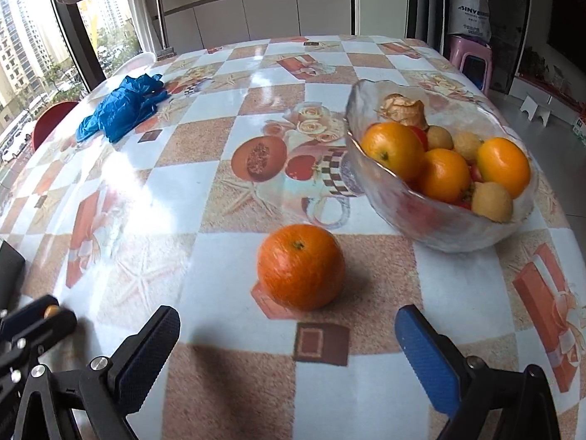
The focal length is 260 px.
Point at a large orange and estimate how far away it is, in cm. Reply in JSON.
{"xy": [300, 260], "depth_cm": 9.9}
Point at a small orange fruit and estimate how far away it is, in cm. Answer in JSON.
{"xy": [391, 143], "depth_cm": 10.7}
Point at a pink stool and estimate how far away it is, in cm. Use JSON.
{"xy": [469, 56], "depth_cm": 88.7}
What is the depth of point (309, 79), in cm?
25.5
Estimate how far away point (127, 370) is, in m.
0.062
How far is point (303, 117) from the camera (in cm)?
20.8
